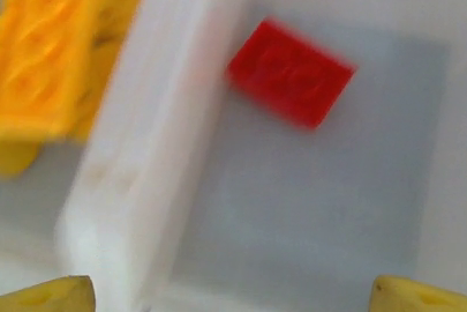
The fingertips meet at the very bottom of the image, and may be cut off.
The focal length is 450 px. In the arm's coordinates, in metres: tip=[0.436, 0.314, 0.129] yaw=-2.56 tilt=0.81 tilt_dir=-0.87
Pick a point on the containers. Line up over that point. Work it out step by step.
Containers: at (145, 143)
Going straight down, the gripper lands at: (262, 294)
Error right in the picture ≈ -0.029 m
Error up in the picture ≈ 0.043 m
Picture right, in the arm's axes = (cos(yaw), sin(yaw)) = (cos(-2.56), sin(-2.56)) = (-0.836, -0.549)
Picture up, in the arm's axes = (-sin(yaw), cos(yaw)) = (0.549, -0.836)
Move = error right × picture right + error up × picture up = -0.029 × (-0.836, -0.549) + 0.043 × (0.549, -0.836) = (0.048, -0.020) m
Target = tip + move = (0.436, 0.314) + (0.048, -0.020) = (0.484, 0.294) m
Distance to move = √(0.048² + (-0.020)²) = 0.052 m
Lined up before moving (within 0.02 m)? 0.052 ≥ 0.02, so no
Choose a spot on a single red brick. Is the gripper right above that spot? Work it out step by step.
Single red brick: at (291, 71)
Going straight down, the gripper lands at: (262, 294)
Error right in the picture ≈ 0.017 m
Error up in the picture ≈ 0.093 m
Picture right, in the arm's axes = (cos(yaw), sin(yaw)) = (cos(-2.56), sin(-2.56)) = (-0.836, -0.549)
Picture up, in the arm's axes = (-sin(yaw), cos(yaw)) = (0.549, -0.836)
Move = error right × picture right + error up × picture up = 0.017 × (-0.836, -0.549) + 0.093 × (0.549, -0.836) = (0.037, -0.087) m
Target = tip + move = (0.436, 0.314) + (0.037, -0.087) = (0.473, 0.227) m
Distance to move = √(0.037² + (-0.087)²) = 0.095 m
Lined up (within 0.02 m)? 0.095 ≥ 0.02, so no
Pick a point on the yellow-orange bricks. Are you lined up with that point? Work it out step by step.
Yellow-orange bricks: at (43, 50)
Going straight down, the gripper lands at: (262, 294)
Error right in the picture ≈ -0.066 m
Error up in the picture ≈ 0.077 m
Picture right, in the arm's axes = (cos(yaw), sin(yaw)) = (cos(-2.56), sin(-2.56)) = (-0.836, -0.549)
Picture up, in the arm's axes = (-sin(yaw), cos(yaw)) = (0.549, -0.836)
Move = error right × picture right + error up × picture up = -0.066 × (-0.836, -0.549) + 0.077 × (0.549, -0.836) = (0.097, -0.028) m
Target = tip + move = (0.436, 0.314) + (0.097, -0.028) = (0.533, 0.286) m
Distance to move = √(0.097² + (-0.028)²) = 0.101 m
Lined up (within 0.02 m)? 0.101 ≥ 0.02, so no
